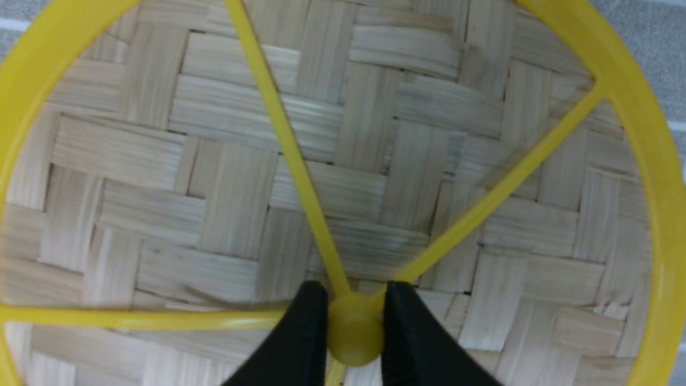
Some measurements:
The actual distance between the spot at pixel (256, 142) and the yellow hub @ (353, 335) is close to 5.4 centimeters.
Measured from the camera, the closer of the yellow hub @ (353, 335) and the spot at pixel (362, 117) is the yellow hub @ (353, 335).
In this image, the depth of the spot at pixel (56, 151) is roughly 12.2 centimeters.
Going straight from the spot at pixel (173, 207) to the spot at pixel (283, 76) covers 4.4 centimeters.
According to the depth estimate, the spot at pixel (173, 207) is 12.6 centimeters from the camera.
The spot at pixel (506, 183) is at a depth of 13.0 centimeters.
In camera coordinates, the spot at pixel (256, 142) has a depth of 12.6 centimeters.
